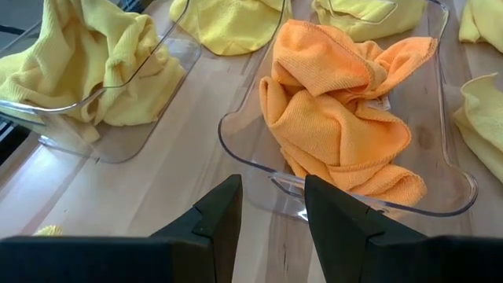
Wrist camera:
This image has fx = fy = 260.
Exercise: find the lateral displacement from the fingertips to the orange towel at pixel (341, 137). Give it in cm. 7.1 centimeters right
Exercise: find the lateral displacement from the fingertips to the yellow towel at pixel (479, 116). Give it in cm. 24.8 centimeters right
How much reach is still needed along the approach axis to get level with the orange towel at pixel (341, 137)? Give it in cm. 12.6 centimeters
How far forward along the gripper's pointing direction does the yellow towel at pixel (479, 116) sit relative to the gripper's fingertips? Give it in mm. 186 millimeters
